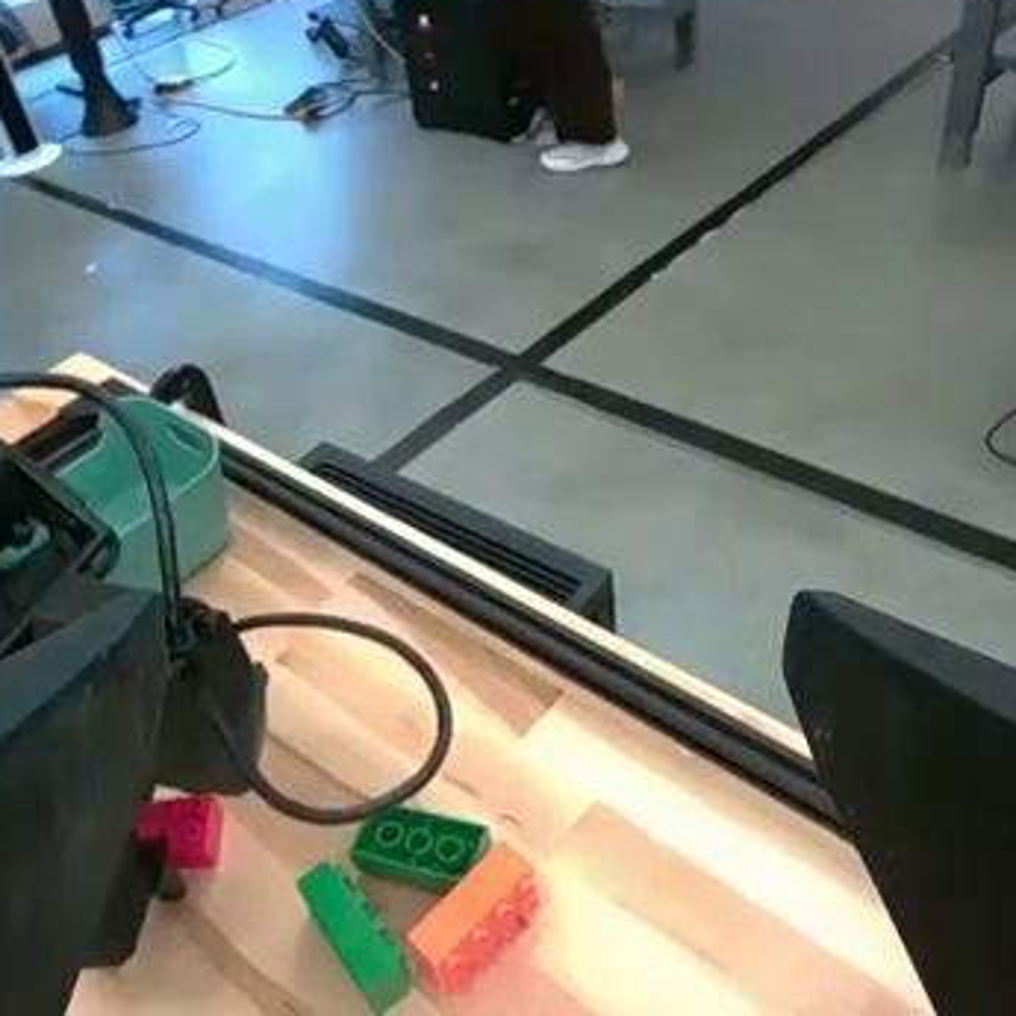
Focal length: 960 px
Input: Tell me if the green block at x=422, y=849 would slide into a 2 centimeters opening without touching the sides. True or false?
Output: false
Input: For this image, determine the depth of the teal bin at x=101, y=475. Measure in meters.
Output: roughly 0.744 meters
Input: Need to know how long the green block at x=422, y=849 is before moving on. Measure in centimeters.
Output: roughly 6.1 centimeters
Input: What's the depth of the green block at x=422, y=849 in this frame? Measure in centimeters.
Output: roughly 47.1 centimeters
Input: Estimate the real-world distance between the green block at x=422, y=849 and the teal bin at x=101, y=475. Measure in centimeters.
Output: roughly 41.0 centimeters
